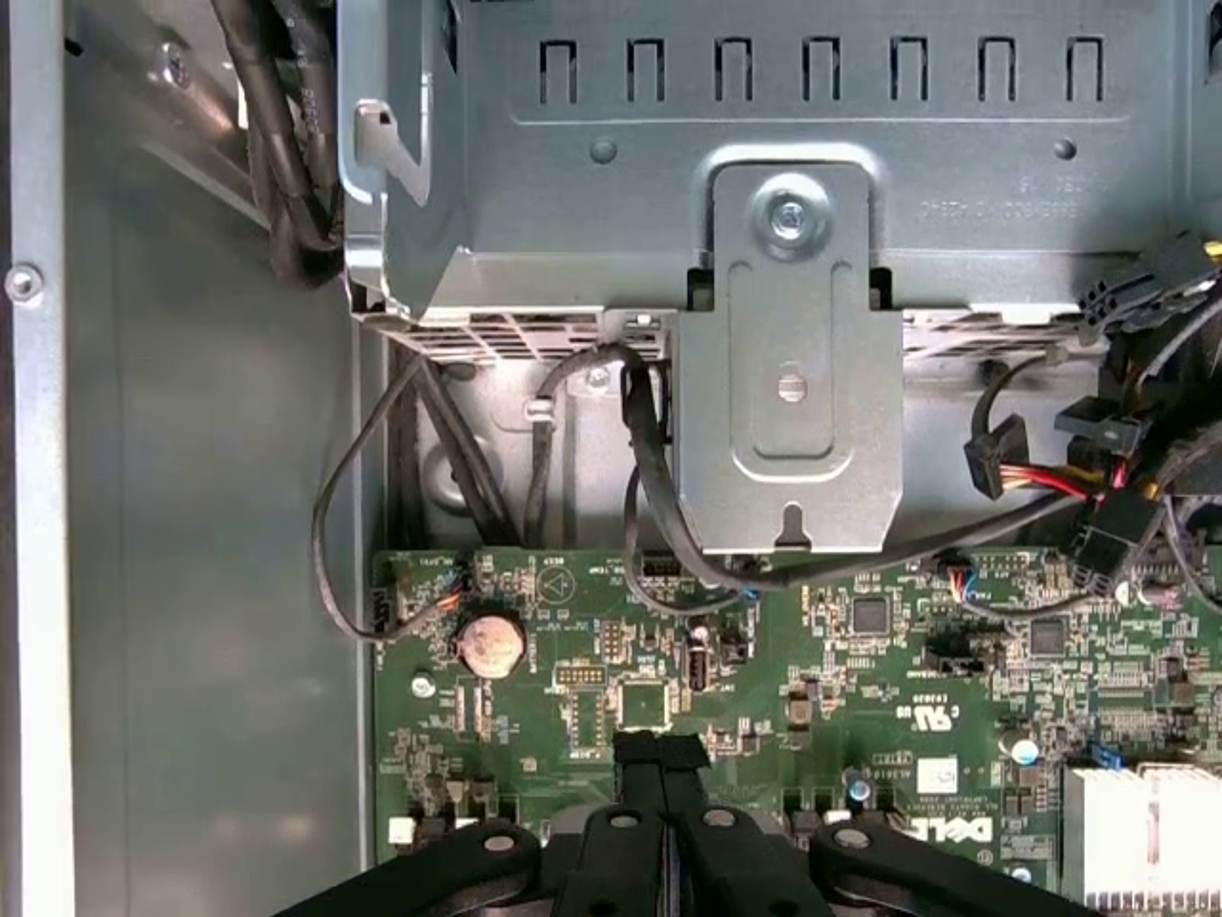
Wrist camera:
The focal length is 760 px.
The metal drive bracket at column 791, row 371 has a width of 4.8 cm.
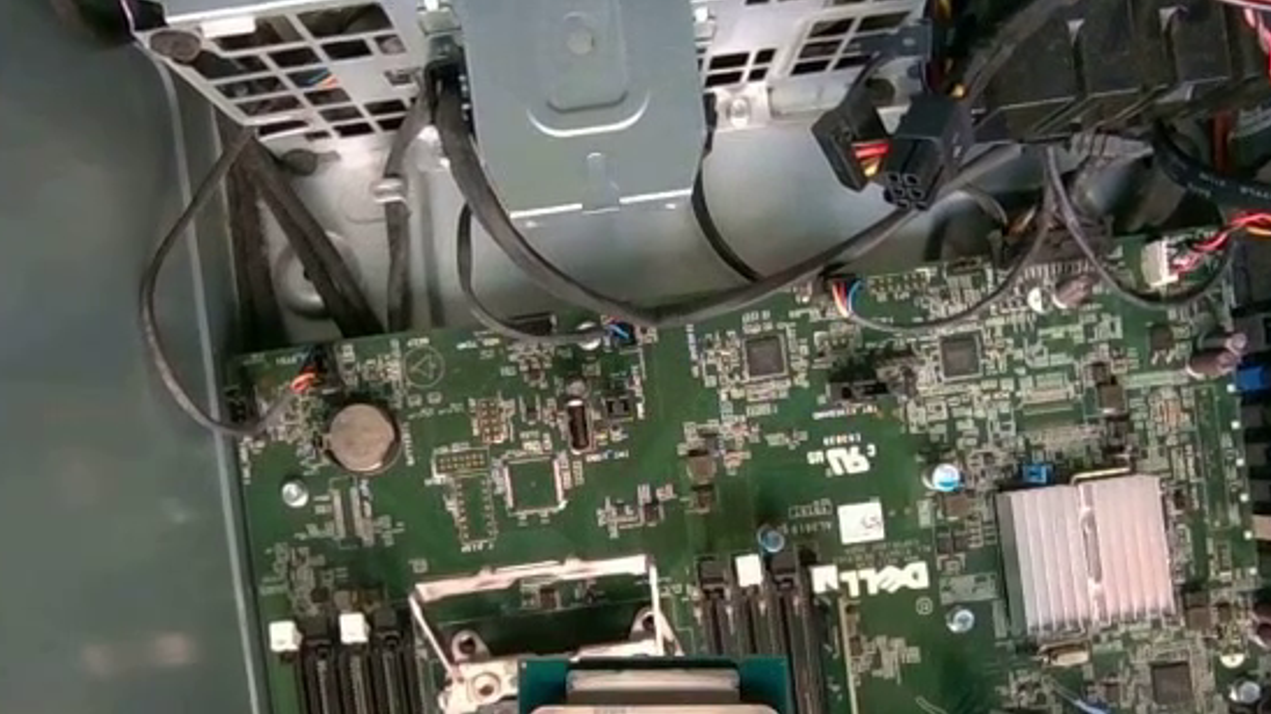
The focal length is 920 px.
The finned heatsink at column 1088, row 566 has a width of 4.7 cm.
